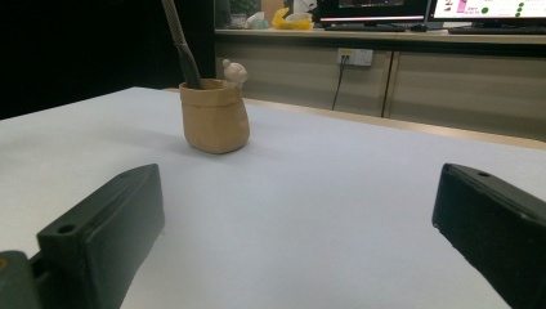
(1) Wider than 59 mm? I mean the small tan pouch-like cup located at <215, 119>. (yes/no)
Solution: yes
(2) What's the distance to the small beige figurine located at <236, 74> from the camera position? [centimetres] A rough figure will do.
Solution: It's 32 cm away.
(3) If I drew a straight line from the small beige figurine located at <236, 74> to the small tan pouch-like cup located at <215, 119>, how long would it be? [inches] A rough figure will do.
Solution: Estimated: 2 in.
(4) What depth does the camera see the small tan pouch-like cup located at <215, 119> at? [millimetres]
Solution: Estimated at 321 mm.
